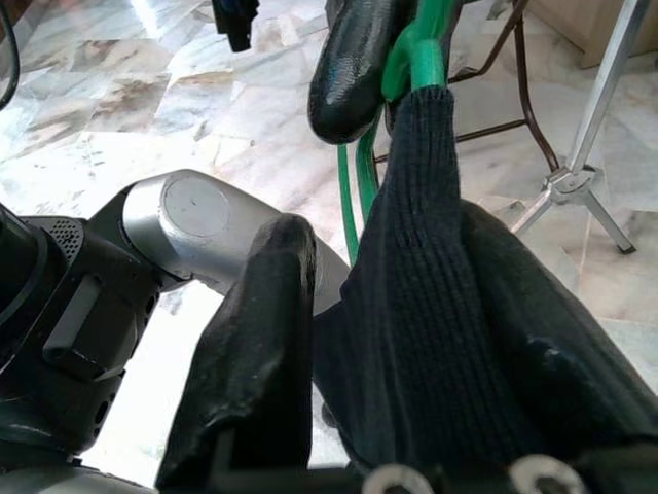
### Please report the distance between the lens and the surface at <432, 145>. Use m.
approx. 0.066 metres

### how far away is the surface at <613, 450> from the camera in this shot
Use m.
approx. 0.060 metres

### Estimate depth: the surface at <55, 282>. Use m.
approx. 0.210 metres

### What distance is the surface at <46, 322> from the camera at? Use m.
approx. 0.196 metres

### which one is more distant the surface at <586, 274> or the surface at <238, 230>
the surface at <586, 274>

### Depth reading at the surface at <514, 180>? Use m.
approx. 0.973 metres

### What's the straight distance from the surface at <55, 282> over to the surface at <238, 230>? Use m.
approx. 0.122 metres

